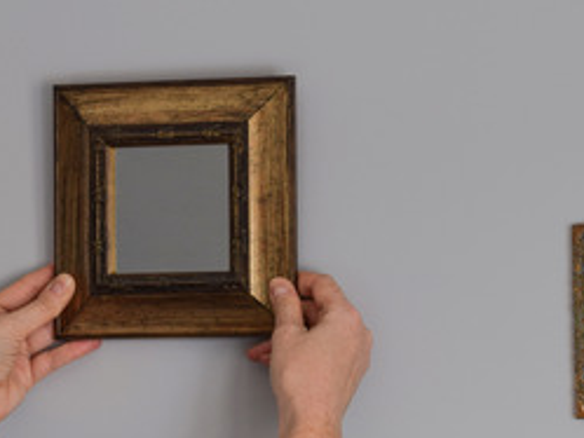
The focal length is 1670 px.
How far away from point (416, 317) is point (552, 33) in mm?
333

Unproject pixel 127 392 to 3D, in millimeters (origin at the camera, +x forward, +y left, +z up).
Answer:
(1850, 182, -193)

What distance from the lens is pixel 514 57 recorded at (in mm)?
1770

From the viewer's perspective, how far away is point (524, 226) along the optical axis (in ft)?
5.77

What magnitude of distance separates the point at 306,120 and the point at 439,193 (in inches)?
6.6

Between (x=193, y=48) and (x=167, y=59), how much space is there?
32 millimetres

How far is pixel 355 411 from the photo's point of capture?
1786mm

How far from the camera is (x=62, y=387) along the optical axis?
1.87 meters

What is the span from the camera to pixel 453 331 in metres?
1.77

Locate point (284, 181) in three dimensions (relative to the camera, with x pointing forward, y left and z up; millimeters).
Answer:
(1794, 7, 40)

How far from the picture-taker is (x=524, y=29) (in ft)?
5.80

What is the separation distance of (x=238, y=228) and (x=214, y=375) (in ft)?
0.54

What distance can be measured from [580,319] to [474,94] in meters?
0.26

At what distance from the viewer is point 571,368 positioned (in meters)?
1.74

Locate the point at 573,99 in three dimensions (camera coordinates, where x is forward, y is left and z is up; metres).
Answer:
(1.75, -0.30, 0.13)

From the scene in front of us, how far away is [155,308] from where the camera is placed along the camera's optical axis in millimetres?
1822

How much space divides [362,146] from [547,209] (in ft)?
0.70

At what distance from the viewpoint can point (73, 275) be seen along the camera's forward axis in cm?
185
